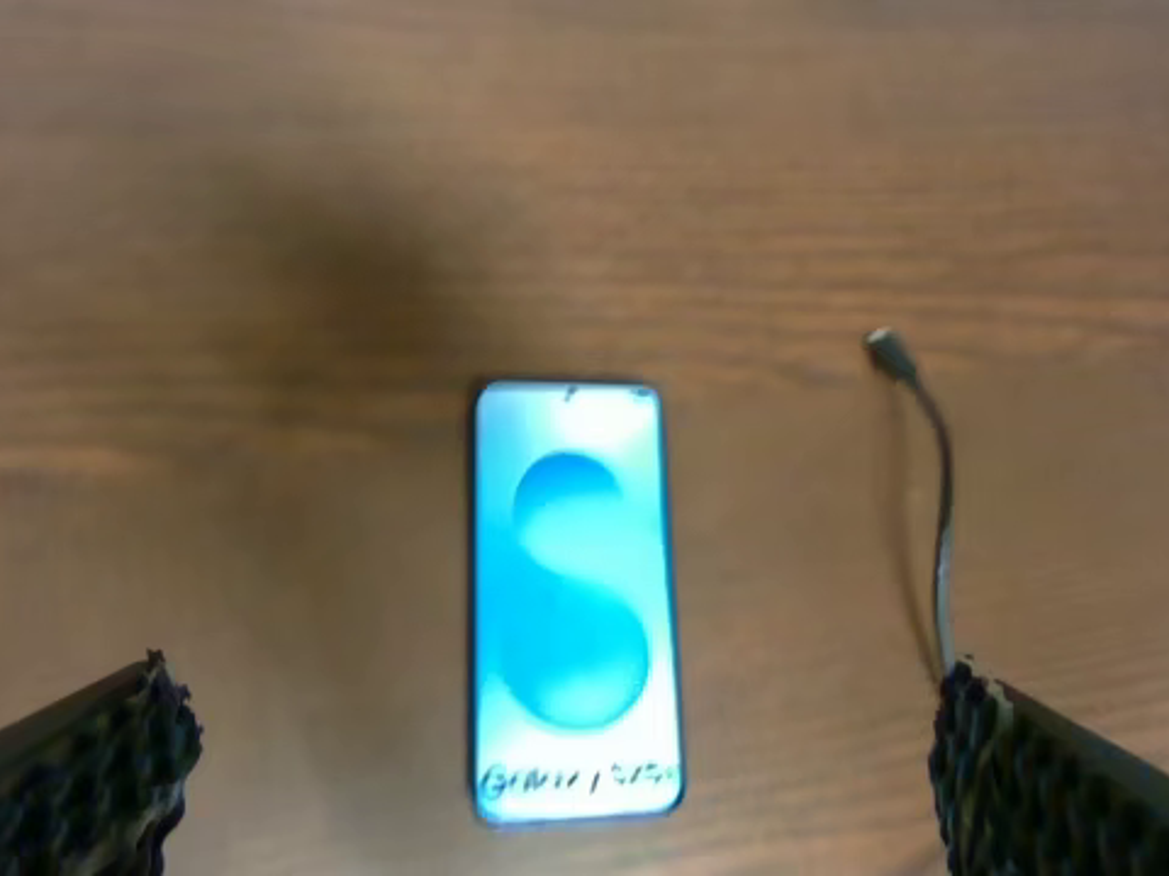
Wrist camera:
| the phone breadth | 7 centimetres |
| the phone end-to-end length | 16 centimetres |
| the phone depth (from camera) | 28 centimetres |
